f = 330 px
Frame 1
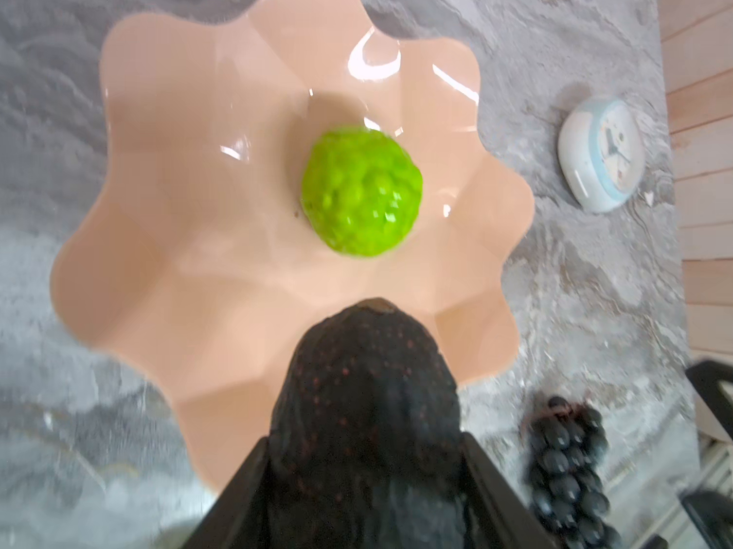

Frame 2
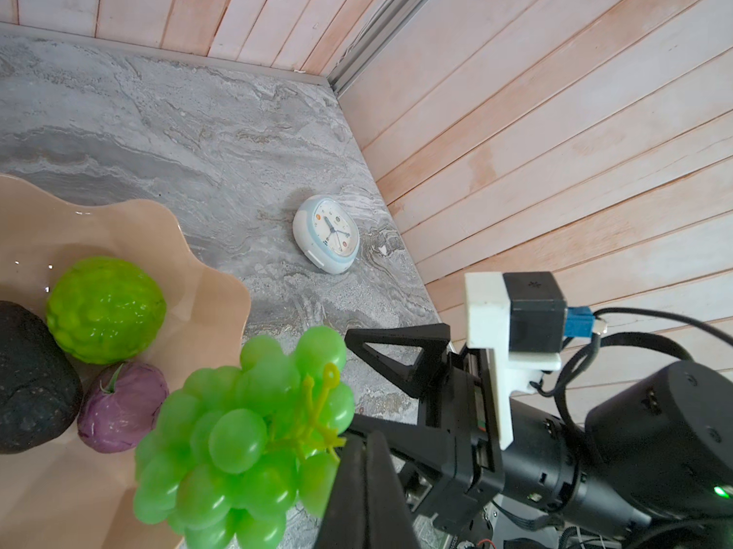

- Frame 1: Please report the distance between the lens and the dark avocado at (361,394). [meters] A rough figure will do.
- 0.07m
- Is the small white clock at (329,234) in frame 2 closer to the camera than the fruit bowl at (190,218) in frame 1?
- nope
